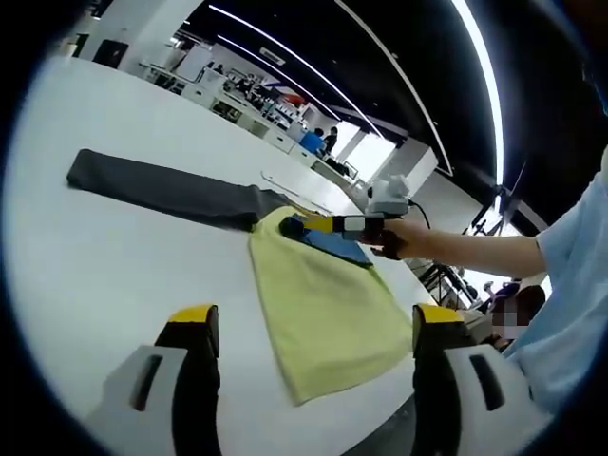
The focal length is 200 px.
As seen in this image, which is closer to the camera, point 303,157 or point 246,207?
point 246,207

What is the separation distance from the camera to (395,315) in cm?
35.9

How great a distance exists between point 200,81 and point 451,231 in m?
5.376

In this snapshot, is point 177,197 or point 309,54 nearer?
point 177,197

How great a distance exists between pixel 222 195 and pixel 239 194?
0.046 m

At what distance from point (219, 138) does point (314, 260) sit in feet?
1.624

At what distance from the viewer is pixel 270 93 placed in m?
4.470

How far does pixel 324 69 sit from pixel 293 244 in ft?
15.976

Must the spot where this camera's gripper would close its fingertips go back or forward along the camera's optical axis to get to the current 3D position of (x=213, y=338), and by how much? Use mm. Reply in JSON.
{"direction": "back", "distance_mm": 47}

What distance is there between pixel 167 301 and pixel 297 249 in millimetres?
223

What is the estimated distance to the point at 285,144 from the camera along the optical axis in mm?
2299

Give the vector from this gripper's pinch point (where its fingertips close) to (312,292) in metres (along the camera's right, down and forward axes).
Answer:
(0.001, 0.042, 0.136)

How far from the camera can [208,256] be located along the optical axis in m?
0.193

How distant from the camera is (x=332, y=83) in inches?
156.35

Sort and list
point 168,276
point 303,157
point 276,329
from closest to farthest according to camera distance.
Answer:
1. point 168,276
2. point 276,329
3. point 303,157

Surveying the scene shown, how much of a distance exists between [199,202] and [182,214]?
4.0 cm

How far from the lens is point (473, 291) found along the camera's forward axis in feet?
2.324

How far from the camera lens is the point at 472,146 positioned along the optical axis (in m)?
2.541

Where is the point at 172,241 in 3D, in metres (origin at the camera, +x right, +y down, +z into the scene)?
(-0.145, 0.019, 0.168)

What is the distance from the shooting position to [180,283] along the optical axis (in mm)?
143

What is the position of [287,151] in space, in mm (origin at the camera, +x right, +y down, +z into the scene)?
(-322, -887, 2356)

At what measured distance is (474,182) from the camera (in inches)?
137.29

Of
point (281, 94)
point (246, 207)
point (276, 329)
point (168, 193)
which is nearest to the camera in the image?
point (276, 329)

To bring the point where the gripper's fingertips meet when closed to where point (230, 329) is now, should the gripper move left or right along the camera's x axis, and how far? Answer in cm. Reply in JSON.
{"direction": "left", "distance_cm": 6.9}

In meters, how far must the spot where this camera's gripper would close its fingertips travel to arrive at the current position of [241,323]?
0.081

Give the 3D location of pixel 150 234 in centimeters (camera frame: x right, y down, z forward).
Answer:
(-16.3, 1.1, 15.2)

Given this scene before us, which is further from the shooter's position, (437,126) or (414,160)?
(414,160)
